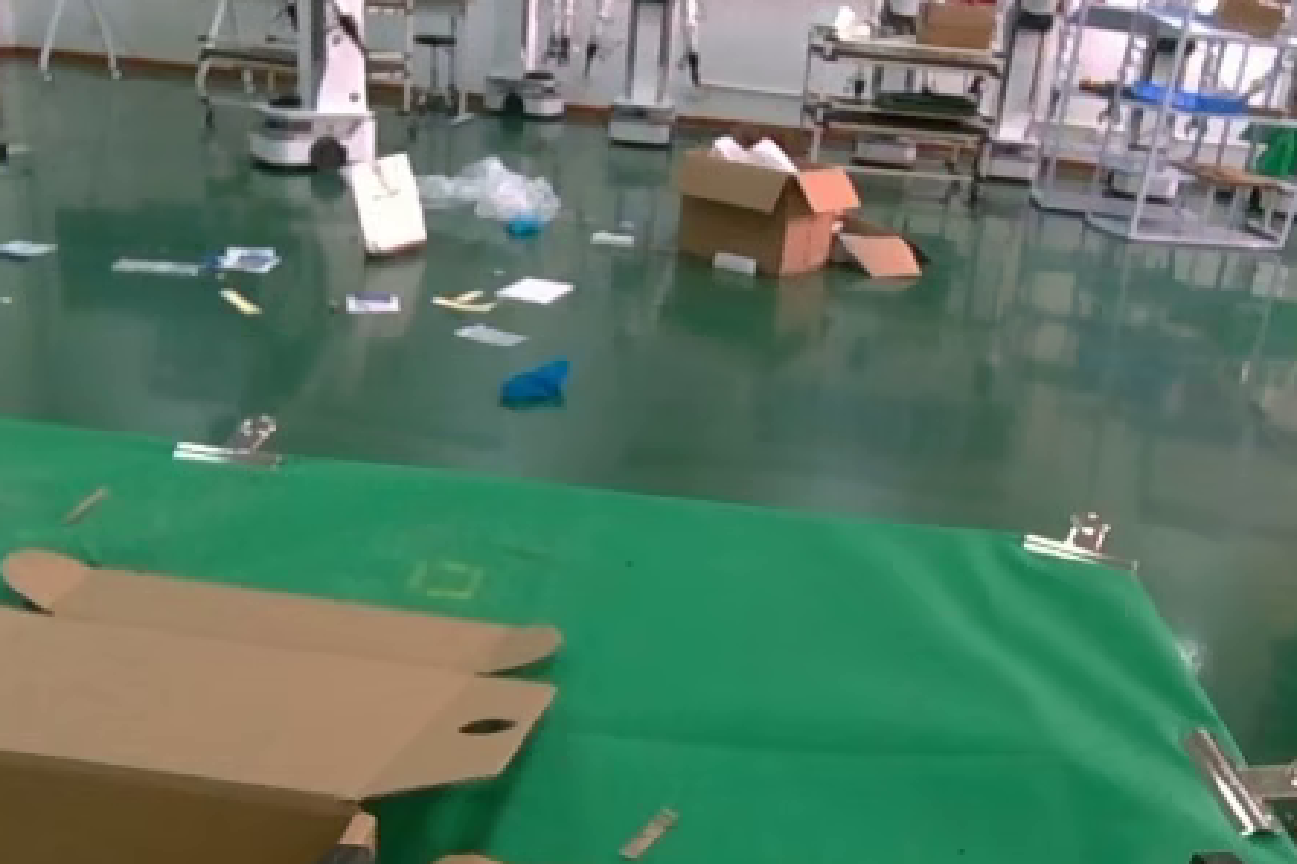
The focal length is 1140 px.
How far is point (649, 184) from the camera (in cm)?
591.2
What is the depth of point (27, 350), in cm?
294.5
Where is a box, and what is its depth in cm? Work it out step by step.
Pixel: (769, 216)
Edges: (680, 207), (833, 225)
Size in the image = sqrt((833 - 680)^2 + (225 - 207)^2) = 154 px
True size: about 63.1 cm
Distance = focal length * true size / size in the image = 1140 * 63.1 / 154 = 467.1 cm
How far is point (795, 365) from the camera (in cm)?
355.6
